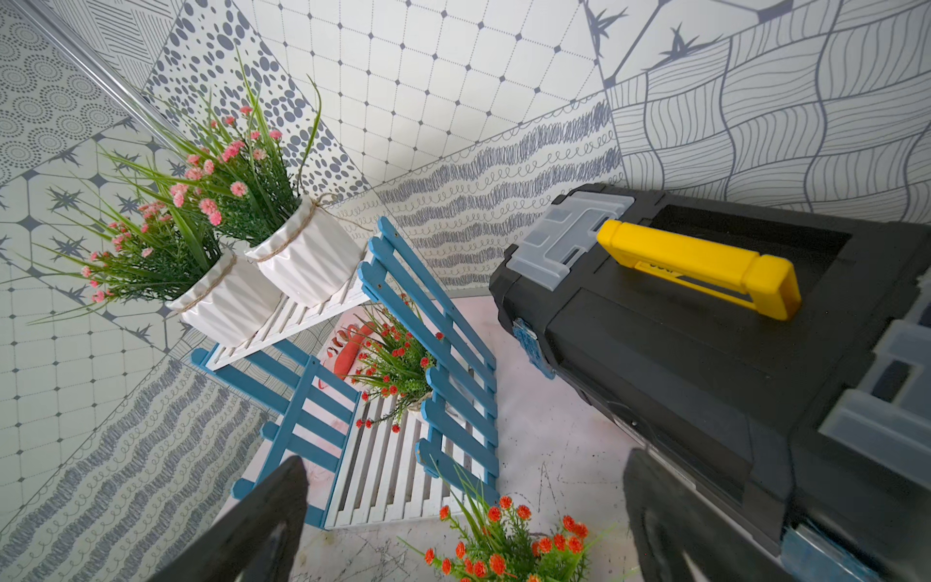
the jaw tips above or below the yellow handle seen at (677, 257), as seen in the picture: Below
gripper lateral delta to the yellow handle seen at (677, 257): Right by 0.15 m
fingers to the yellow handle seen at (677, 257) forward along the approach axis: 0.15 m
